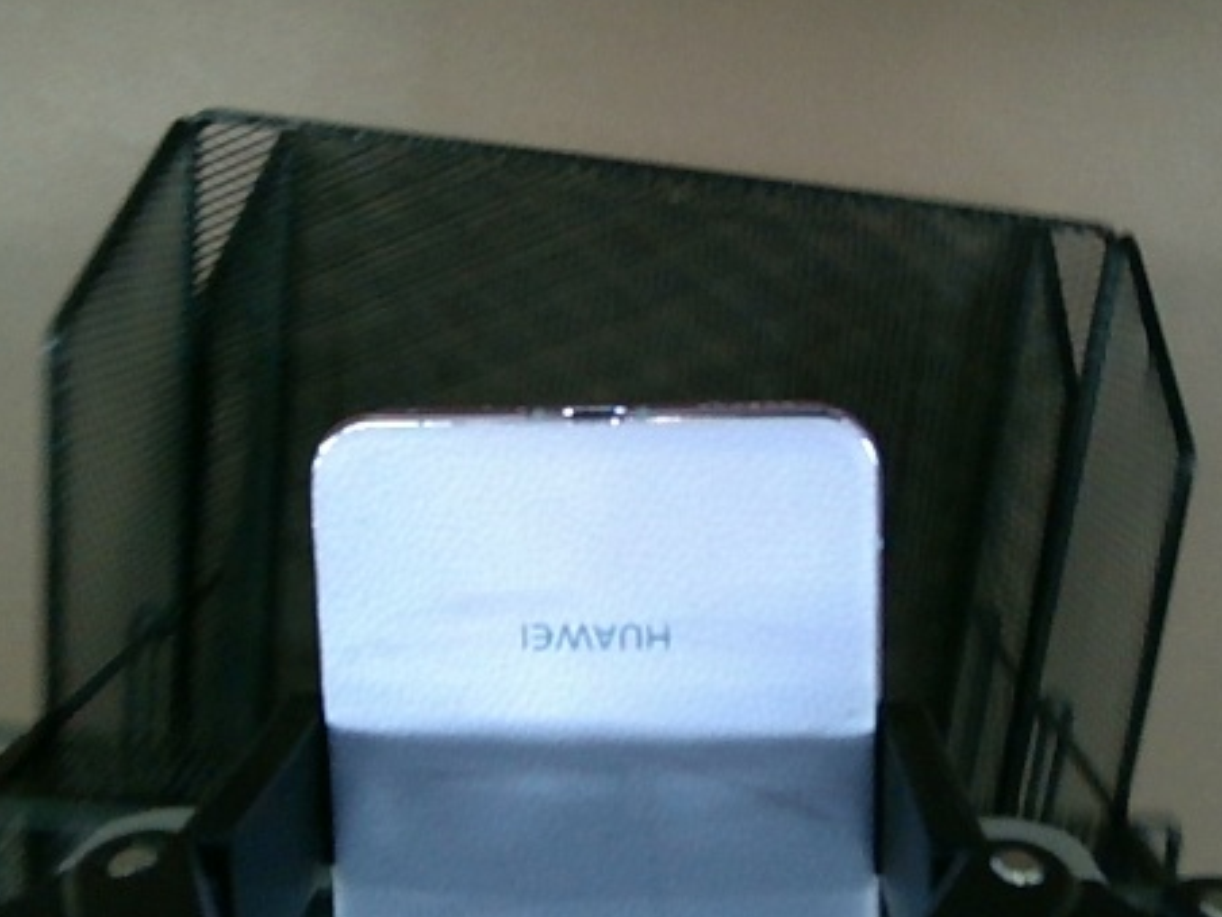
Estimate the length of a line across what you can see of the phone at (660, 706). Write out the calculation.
Physical size ≈ 7.4 cm
Opposite edges: (323, 706), (880, 706)
Size in the image = 880 − 323 = 557 px
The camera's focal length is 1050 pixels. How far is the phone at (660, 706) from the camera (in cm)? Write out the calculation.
Distance = focal length × physical size ÷ size in the image = 1050 × 7.4 ÷ 557 = 13.9 cm
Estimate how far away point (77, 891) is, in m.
0.10
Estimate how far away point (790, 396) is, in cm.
34.6
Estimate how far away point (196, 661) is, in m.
0.30
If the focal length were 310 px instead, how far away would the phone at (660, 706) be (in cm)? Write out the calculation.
Distance = focal length × physical size ÷ size in the image = 310 × 7.4 ÷ 557 = 4.1 cm
